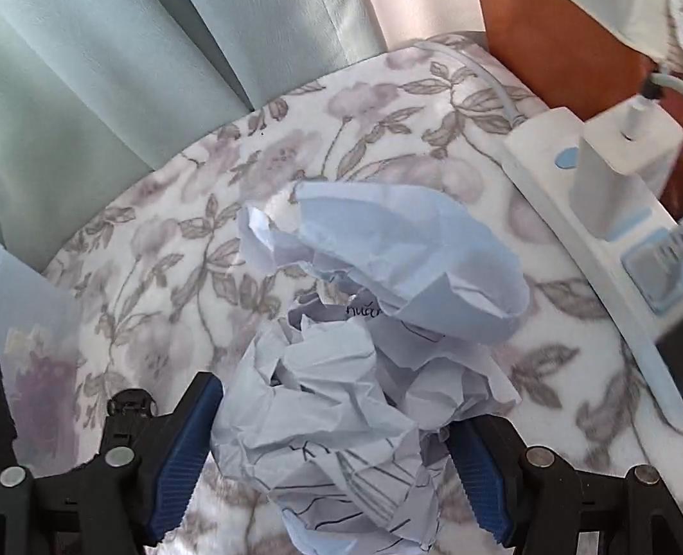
Point x=402, y=90 to point x=151, y=326, how far? Measure in cm. Tell me briefly.

The distance separating point x=402, y=90 and point x=151, y=326 is roughly 26.0cm.

Please compare point x=312, y=314 and point x=340, y=464 and say which is nearer to the camera. Tell me briefly.

Comparing point x=312, y=314 and point x=340, y=464, the smaller distance from the camera belongs to point x=340, y=464.

In this picture, how far from the camera is point x=151, y=326? Measure in cm. Tell me briefly.

From the viewpoint of this photo, point x=151, y=326 is 26.7cm away.

